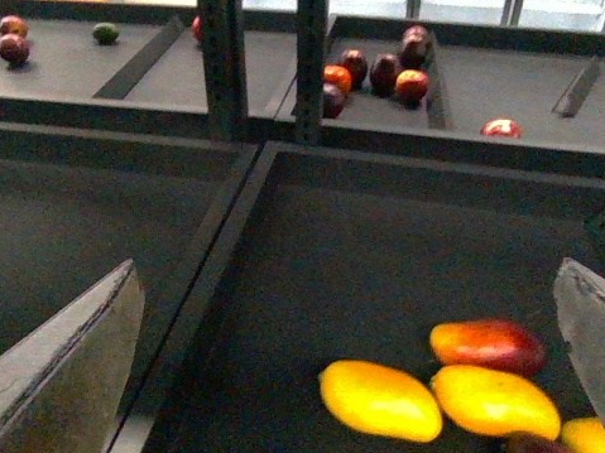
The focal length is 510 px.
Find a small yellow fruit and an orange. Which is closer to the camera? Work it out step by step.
Small yellow fruit: at (373, 398), depth ≈ 48.5 cm
Orange: at (336, 78), depth ≈ 115.1 cm
Compare the depths: 48.5 < 115.1
Closer to the camera: small yellow fruit
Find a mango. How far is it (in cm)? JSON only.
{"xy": [502, 345], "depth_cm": 53.4}
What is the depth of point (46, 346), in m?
0.074
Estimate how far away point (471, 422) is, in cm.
47.8
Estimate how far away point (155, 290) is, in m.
0.666
